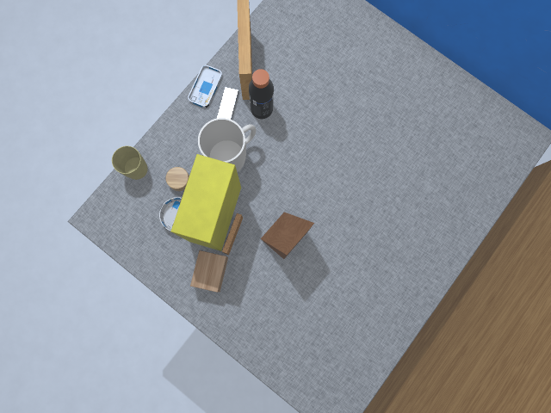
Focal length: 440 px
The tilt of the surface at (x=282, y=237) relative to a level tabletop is 65°.
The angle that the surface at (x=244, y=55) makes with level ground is 0°.
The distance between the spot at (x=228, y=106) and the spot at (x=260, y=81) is 15 centimetres.
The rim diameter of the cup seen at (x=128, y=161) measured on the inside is 5 centimetres.
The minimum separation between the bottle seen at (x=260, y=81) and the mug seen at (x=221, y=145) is 4 centimetres.
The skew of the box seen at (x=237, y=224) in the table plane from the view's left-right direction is 70°.
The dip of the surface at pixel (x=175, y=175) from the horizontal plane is 0°.
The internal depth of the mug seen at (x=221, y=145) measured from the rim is 10 centimetres.
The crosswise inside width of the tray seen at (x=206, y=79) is 4 centimetres.
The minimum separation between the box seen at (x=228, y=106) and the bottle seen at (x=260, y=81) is 3 centimetres.
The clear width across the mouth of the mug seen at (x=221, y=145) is 8 centimetres.
